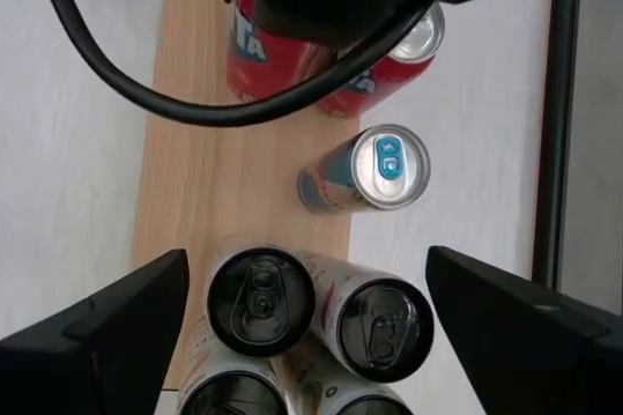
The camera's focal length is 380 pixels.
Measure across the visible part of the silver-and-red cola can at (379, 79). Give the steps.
True size: about 11.3 cm
Edges: (336, 116), (444, 25)
Apparent size = sqrt((444 - 336)^2 + (116 - 25)^2) = 141 px
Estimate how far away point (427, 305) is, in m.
0.196
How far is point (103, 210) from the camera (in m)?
0.360
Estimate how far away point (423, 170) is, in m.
0.225
